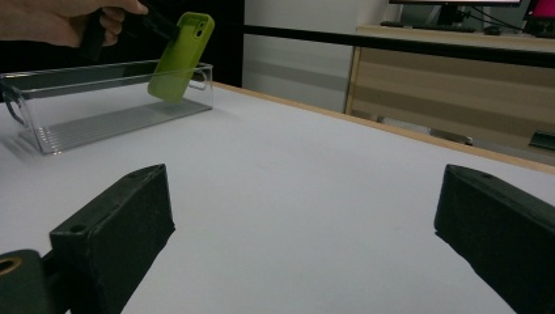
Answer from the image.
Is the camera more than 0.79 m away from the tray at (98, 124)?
No
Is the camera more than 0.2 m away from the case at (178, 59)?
Yes
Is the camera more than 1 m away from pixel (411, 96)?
Yes
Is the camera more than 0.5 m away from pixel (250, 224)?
No
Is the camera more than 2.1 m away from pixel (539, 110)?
No
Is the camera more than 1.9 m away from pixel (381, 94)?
No
